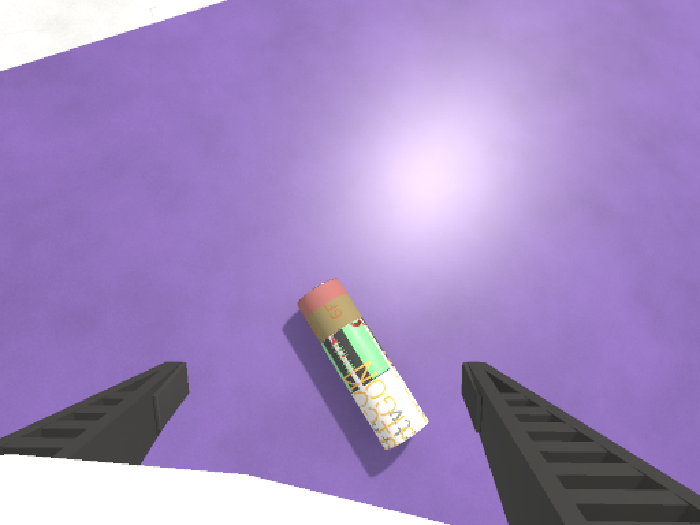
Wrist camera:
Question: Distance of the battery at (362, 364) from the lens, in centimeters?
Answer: Somewhere near 20.1 cm.

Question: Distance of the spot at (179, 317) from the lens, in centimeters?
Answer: Somewhere near 21.5 cm.

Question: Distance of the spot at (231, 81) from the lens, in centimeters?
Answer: Somewhere near 26.1 cm.

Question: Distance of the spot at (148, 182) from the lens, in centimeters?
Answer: Somewhere near 23.3 cm.

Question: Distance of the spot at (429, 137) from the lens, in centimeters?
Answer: Somewhere near 27.1 cm.

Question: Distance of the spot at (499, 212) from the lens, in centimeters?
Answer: Somewhere near 26.2 cm.

